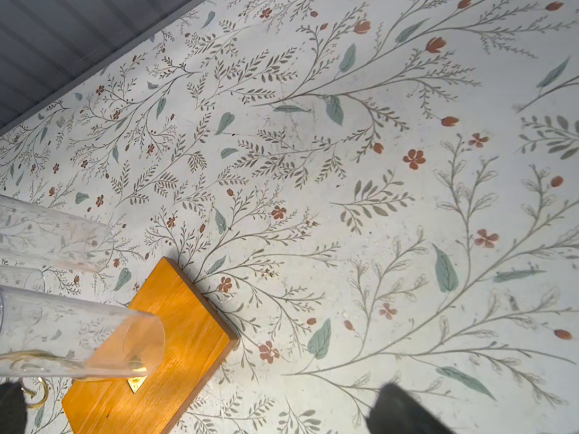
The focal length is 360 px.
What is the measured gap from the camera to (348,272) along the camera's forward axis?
34.0cm

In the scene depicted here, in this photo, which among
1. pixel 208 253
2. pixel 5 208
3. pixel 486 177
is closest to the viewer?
pixel 5 208

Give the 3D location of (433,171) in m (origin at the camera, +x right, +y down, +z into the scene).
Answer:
(0.114, -0.037, 0.340)

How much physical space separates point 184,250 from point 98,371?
7.84 inches

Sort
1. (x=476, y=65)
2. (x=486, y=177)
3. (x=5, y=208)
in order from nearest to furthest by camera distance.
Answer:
(x=5, y=208) < (x=486, y=177) < (x=476, y=65)

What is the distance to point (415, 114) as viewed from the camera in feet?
1.171

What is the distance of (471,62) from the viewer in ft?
1.158

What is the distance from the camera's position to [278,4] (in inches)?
17.55

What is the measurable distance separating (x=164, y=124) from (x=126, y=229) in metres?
0.146

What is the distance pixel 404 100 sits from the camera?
14.30 inches

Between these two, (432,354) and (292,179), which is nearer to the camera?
(432,354)

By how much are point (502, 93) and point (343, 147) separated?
125 mm

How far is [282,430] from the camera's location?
32.5cm

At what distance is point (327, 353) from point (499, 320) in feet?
0.404

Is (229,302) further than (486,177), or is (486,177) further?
(229,302)

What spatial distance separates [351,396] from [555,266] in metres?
0.167

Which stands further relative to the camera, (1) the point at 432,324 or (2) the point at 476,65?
(2) the point at 476,65

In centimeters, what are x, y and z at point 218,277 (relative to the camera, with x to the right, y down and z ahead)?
(-7.9, 6.1, 38.0)

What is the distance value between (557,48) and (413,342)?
242 millimetres

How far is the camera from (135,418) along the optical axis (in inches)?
13.73

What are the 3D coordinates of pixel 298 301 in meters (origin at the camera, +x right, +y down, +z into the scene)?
(0.004, 0.073, 0.348)

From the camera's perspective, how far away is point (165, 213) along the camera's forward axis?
425 millimetres

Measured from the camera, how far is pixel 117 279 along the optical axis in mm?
426
